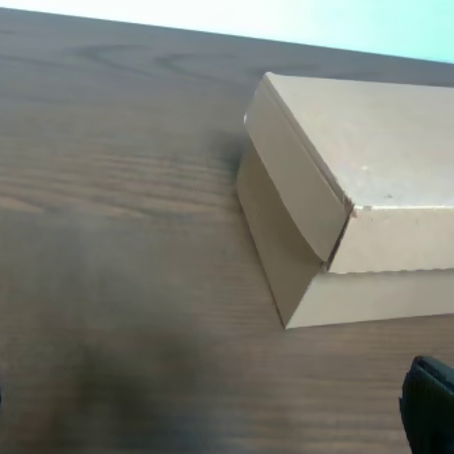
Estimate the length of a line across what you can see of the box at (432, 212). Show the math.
Real size ~ 15.6 cm
Edges: (432, 87), (432, 313)
Size in pixels = 313 - 87 = 226 px
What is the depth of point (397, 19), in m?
0.597
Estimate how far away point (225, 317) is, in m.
0.271
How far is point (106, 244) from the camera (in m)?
0.298
